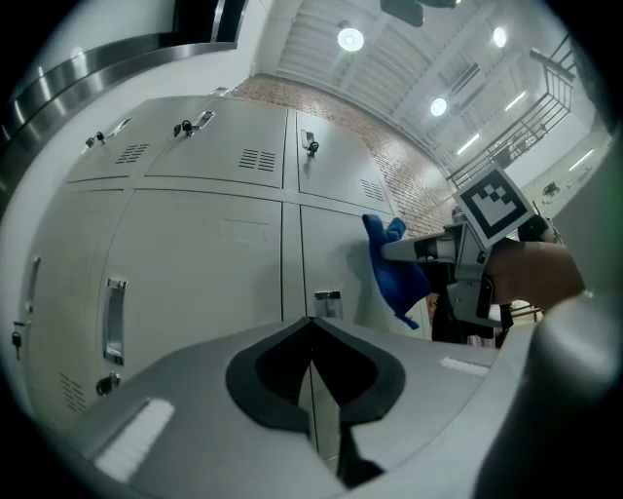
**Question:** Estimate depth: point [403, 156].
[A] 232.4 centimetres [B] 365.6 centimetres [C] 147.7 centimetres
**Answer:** [A]

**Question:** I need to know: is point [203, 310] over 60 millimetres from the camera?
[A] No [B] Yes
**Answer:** [B]

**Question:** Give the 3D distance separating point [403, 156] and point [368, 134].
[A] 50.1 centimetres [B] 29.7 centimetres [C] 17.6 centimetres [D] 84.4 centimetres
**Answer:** [D]

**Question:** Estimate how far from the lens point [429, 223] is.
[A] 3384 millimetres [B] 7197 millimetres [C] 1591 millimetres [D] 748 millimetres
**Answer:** [C]

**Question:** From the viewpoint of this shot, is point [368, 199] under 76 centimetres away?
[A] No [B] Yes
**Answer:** [B]

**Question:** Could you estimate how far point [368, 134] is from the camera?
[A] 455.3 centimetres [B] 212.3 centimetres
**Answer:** [B]

